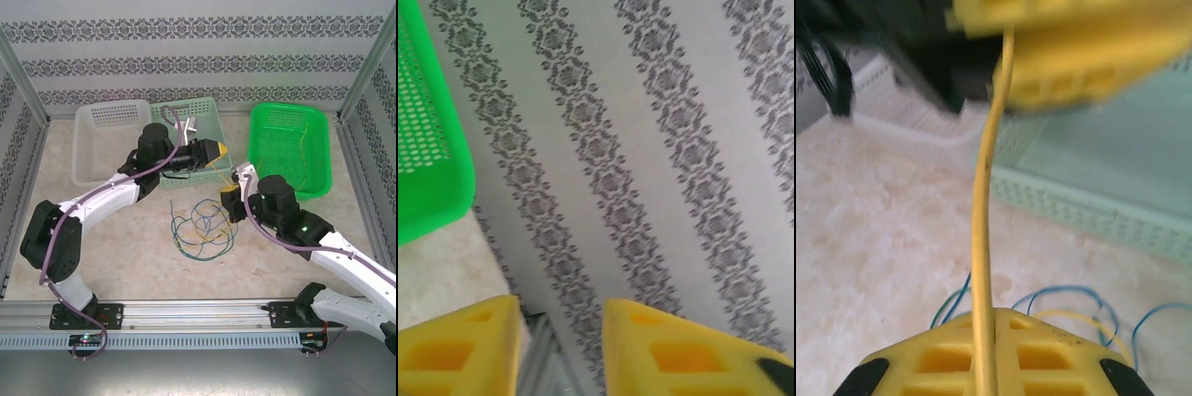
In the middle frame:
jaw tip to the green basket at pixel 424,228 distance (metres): 0.284
